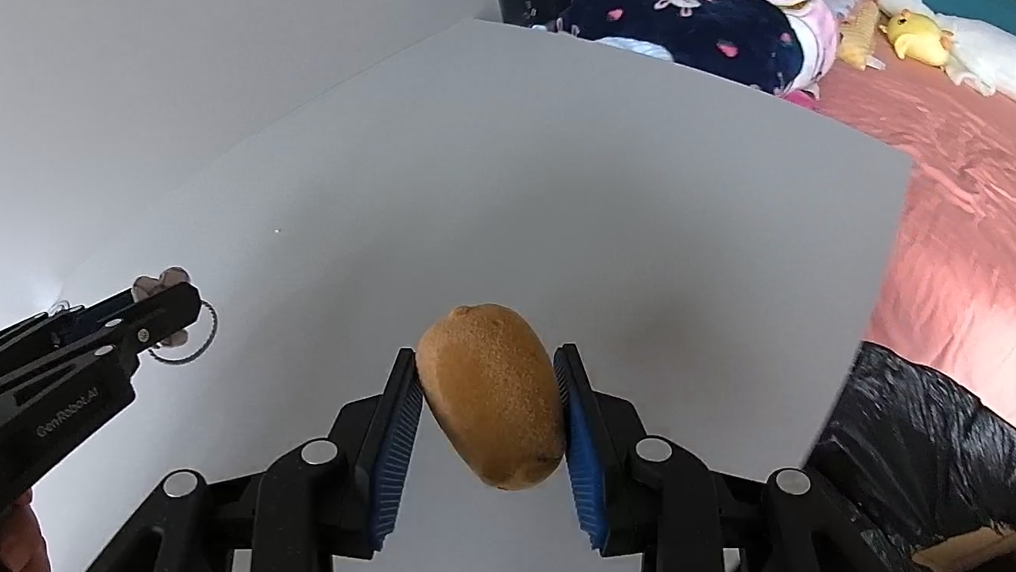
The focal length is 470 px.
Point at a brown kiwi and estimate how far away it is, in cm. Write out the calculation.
Pixel: (487, 373)
Edges: (440, 424), (552, 368)
Size in the image = sqrt((552 - 440)^2 + (424 - 368)^2) = 125 px
True size: about 2.8 cm
Distance from the camera = focal length * true size / size in the image = 470 * 2.8 / 125 = 10.5 cm
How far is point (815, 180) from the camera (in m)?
0.247
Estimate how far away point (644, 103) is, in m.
0.335
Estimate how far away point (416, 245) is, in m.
0.276
